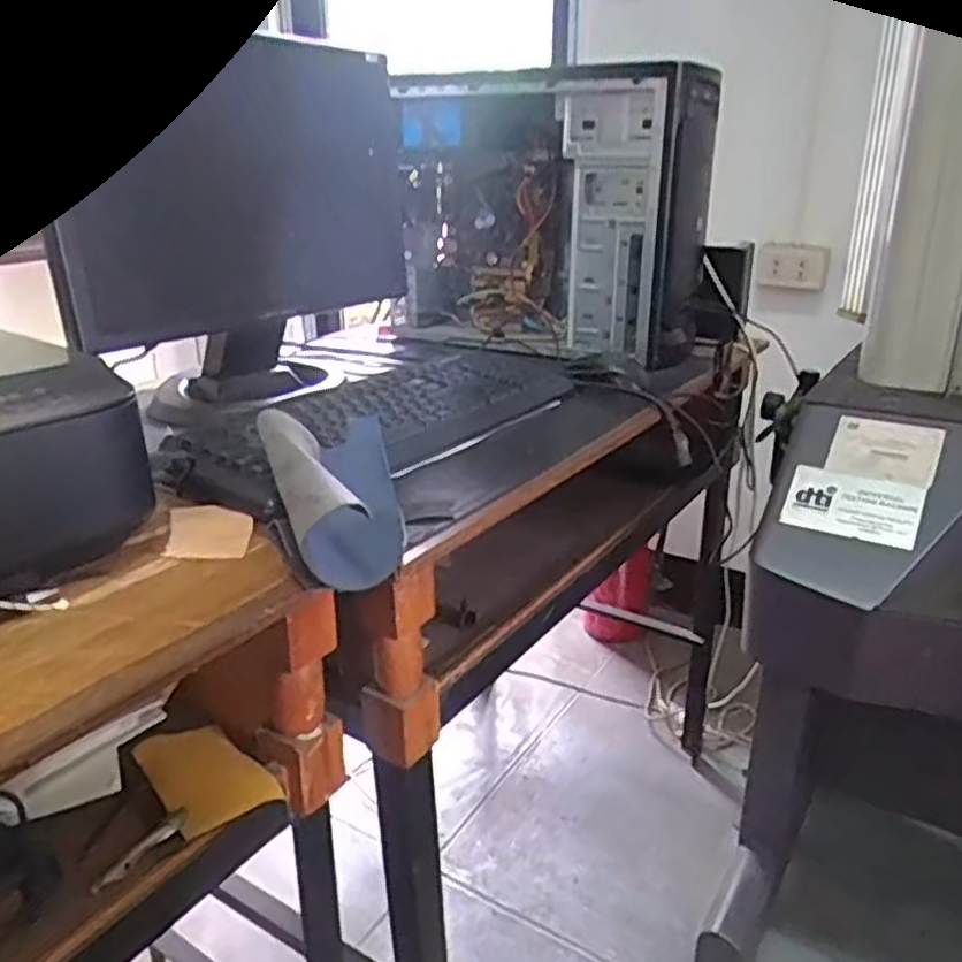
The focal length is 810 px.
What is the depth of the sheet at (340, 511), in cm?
59.1
